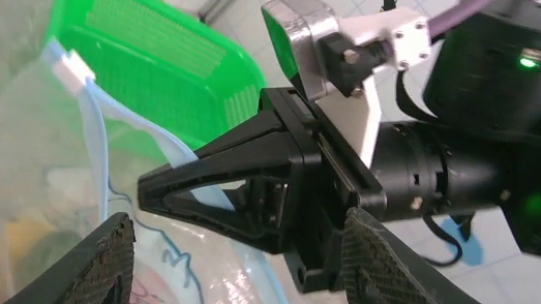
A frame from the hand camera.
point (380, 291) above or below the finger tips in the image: below
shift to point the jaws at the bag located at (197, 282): 0.022 m to the left, 0.124 m down
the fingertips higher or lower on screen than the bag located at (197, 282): higher
